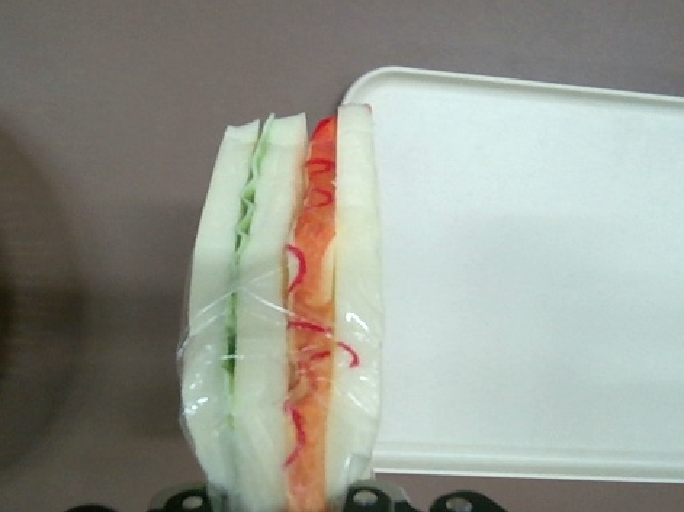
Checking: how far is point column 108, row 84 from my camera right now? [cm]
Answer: 35.3
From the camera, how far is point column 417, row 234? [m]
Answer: 0.371
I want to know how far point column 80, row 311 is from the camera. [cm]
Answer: 36.8
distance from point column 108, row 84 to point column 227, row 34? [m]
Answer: 0.080
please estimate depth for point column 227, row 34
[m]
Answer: 0.353
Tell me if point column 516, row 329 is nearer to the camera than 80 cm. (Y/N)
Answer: Y
